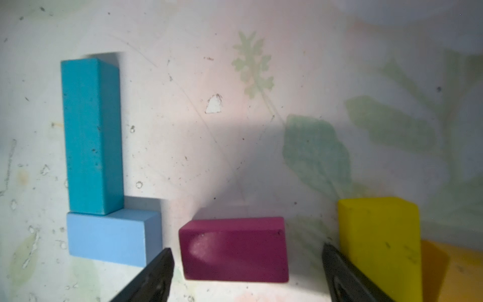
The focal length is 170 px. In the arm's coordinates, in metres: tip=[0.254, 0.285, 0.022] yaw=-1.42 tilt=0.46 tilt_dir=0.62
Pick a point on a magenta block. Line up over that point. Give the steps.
Magenta block: at (233, 250)
Spot straight below the gripper: (250, 251)
Error right in the image ≈ -0.008 m
Error up in the image ≈ 0.003 m
Image right, in the arm's axes = (cos(yaw), sin(yaw)) = (cos(-1.42), sin(-1.42)) = (0.150, -0.989)
Image up, in the arm's axes = (-sin(yaw), cos(yaw)) = (0.989, 0.150)
Move = error right × image right + error up × image up = -0.008 × (0.150, -0.989) + 0.003 × (0.989, 0.150) = (0.002, 0.008) m
Target = tip + move = (0.254, 0.285) + (0.002, 0.008) = (0.256, 0.293) m
Length of the move = √(0.002² + 0.008²) = 0.008 m
Lined up before the move (within 0.02 m)? 0.008 < 0.02, so yes
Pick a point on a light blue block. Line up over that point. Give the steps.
Light blue block: at (107, 235)
Spot straight below the gripper: (250, 251)
Error right in the image ≈ -0.088 m
Error up in the image ≈ 0.002 m
Image right, in the arm's axes = (cos(yaw), sin(yaw)) = (cos(-1.42), sin(-1.42)) = (0.150, -0.989)
Image up, in the arm's axes = (-sin(yaw), cos(yaw)) = (0.989, 0.150)
Move = error right × image right + error up × image up = -0.088 × (0.150, -0.989) + 0.002 × (0.989, 0.150) = (-0.011, 0.087) m
Target = tip + move = (0.254, 0.285) + (-0.011, 0.087) = (0.243, 0.372) m
Length of the move = √((-0.011)² + 0.087²) = 0.088 m
Lined up before the move (within 0.02 m)? 0.088 ≥ 0.02, so no
